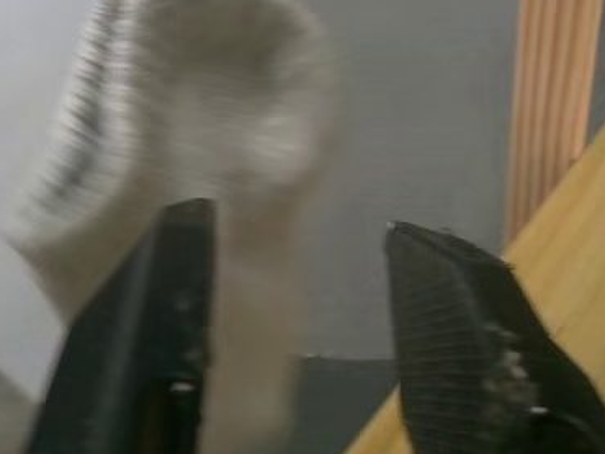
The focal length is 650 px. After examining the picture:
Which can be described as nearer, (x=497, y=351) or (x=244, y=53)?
(x=497, y=351)

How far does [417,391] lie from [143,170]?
6.2 centimetres

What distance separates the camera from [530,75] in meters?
0.587

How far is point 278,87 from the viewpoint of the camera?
0.435 ft

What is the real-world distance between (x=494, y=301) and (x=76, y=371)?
4.8 centimetres

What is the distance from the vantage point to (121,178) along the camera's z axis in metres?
0.114

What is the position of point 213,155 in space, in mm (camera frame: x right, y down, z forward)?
(-18, -14, 125)

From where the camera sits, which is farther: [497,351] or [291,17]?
[291,17]

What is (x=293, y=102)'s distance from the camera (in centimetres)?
13.3

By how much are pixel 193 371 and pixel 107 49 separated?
7.3cm

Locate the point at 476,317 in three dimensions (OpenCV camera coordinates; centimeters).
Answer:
(2.0, 1.0, 7.5)

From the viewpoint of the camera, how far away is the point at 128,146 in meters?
0.113

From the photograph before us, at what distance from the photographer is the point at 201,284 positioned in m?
0.075

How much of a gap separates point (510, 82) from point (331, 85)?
529mm

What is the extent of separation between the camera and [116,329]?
66 millimetres

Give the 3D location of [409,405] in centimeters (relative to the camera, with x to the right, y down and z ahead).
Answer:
(1.4, 2.4, 8.9)

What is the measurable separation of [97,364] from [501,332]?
44 mm

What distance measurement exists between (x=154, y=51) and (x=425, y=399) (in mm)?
77

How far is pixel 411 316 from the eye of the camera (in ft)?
0.305

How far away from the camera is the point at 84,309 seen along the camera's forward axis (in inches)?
2.77
